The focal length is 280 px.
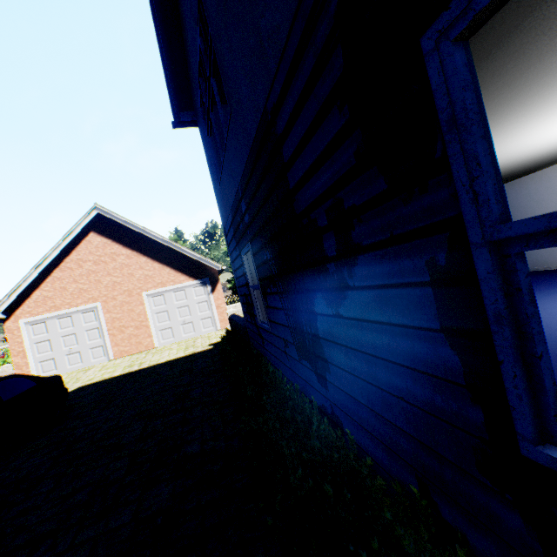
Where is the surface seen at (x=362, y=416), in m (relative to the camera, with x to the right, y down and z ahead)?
(0.68, 1.11, 2.25)

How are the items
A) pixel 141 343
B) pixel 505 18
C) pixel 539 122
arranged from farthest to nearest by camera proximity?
pixel 141 343 → pixel 539 122 → pixel 505 18

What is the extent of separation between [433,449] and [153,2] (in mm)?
9035

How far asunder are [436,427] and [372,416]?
2.29 ft

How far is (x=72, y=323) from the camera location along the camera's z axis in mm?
13906

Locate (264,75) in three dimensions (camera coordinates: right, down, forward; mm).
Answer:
(-132, -1863, 2553)

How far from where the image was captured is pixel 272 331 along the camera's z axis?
15.5 ft

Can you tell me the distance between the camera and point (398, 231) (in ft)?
4.58

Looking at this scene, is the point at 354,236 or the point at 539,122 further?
the point at 539,122

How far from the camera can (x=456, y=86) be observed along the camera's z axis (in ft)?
3.15

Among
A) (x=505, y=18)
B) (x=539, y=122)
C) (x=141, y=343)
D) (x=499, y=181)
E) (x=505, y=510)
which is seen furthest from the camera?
(x=141, y=343)

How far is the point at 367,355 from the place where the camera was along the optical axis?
1954mm

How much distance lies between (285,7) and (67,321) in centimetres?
1641

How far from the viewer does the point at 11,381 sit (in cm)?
680

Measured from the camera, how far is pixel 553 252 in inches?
356

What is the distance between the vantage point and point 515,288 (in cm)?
98

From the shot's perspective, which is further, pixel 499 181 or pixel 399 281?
pixel 399 281

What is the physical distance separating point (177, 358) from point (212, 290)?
4.65 m

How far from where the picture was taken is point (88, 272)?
46.5 ft

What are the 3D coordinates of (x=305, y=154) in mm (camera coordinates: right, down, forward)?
(205, -958, 2150)

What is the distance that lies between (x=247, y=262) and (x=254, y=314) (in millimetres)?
1172

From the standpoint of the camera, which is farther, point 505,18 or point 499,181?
point 505,18

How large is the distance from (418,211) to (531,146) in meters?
6.71
